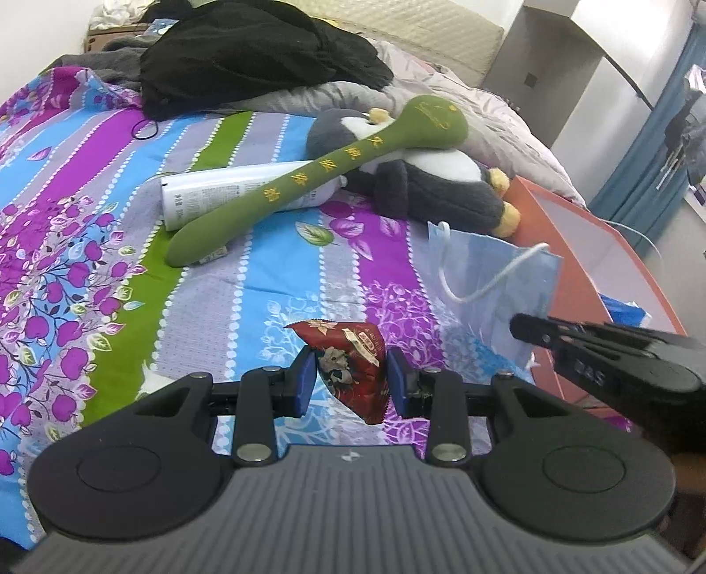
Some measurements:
Which one is deeper in the image, pixel (618,275) or pixel (474,349)?
Answer:
pixel (618,275)
Less than 260 mm between the lens and pixel (352,378)?
Answer:
yep
Distance of the snack packet located at (353,366) relative to pixel (474,349) (mm)?
Answer:
about 222 mm
Is the snack packet located at (353,366) less than 200 mm away from where the picture was taken?
Answer:
yep
Has pixel (266,43) got more than 200 mm of space between it and the camera?
Answer:
yep
how far away is pixel (618,275) from pixel (259,200)
(Unit: mm)
Answer:
about 648 mm
Tell me if pixel (362,330) is nearer to the camera than 100 mm.
Answer:
nope
